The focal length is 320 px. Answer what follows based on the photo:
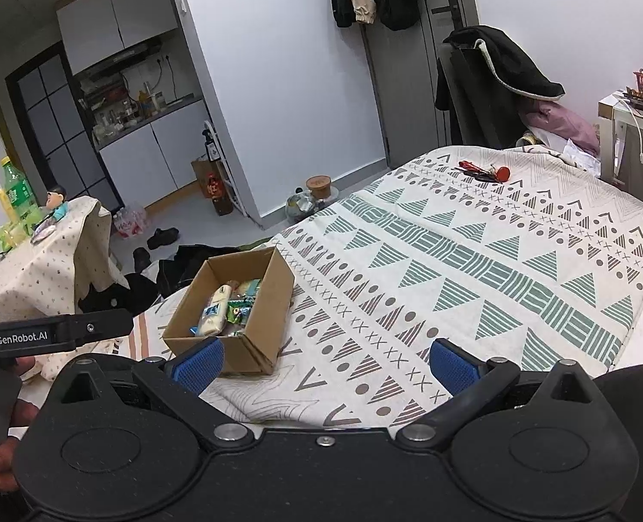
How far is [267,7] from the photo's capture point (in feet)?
3.91

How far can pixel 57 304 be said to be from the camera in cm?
48.7

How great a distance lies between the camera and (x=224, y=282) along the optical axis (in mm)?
603

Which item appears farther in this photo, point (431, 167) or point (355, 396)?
point (431, 167)

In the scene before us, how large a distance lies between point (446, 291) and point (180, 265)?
3.564 feet

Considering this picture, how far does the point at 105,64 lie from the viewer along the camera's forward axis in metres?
1.82

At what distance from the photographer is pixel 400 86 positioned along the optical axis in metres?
1.54

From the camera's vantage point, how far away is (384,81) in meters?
1.61

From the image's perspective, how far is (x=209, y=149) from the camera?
1.71 meters

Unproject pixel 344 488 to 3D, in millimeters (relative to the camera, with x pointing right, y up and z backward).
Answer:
(4, -37, -42)

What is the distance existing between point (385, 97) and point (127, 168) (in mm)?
2012

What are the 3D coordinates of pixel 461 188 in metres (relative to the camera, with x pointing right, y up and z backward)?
(0.336, 0.174, -0.705)

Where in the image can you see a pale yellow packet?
(213, 312)

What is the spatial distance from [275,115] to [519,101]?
44.75 inches

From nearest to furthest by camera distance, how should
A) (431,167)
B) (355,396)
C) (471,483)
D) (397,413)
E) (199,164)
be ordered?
1. (471,483)
2. (397,413)
3. (355,396)
4. (431,167)
5. (199,164)

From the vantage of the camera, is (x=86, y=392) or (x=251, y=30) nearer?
(x=86, y=392)

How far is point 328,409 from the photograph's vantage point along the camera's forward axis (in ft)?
1.16

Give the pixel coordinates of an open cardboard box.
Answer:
[269,323]

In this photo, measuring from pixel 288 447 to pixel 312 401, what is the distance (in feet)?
1.15
